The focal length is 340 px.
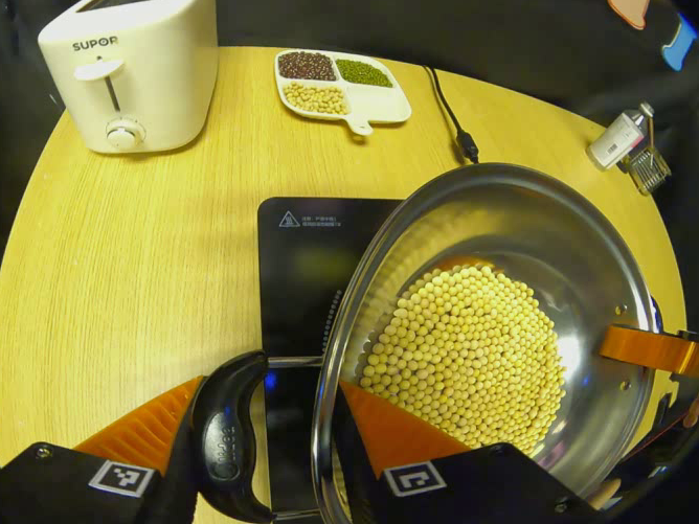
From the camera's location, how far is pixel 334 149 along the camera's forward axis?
1.054ft

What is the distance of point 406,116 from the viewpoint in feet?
1.16

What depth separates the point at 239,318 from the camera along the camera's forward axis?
230 millimetres

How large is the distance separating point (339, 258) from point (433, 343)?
0.10 metres

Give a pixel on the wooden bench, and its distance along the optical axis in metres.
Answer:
(123, 260), 0.220 metres

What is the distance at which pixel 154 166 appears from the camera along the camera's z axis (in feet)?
0.86

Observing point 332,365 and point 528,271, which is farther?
point 528,271

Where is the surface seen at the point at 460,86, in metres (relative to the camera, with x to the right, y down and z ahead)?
(0.200, -0.313, 0.454)

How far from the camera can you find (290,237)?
9.28 inches

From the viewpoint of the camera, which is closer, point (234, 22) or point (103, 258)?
point (103, 258)

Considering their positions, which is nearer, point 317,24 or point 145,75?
point 145,75

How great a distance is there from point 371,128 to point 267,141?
12.2 cm

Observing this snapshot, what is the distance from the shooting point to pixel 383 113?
1.134 ft

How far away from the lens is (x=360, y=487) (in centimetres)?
7.2

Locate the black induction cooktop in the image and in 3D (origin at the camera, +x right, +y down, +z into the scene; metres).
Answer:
(301,260), at (-0.033, -0.001, 0.231)

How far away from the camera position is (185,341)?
0.21 metres

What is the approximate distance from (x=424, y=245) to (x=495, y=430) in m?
0.15

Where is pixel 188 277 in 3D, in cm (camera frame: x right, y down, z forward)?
(-12.0, 1.4, 23.1)

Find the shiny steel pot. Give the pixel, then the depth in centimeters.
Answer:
(521, 281), 22.1 centimeters

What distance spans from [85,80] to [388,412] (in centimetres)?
30.2
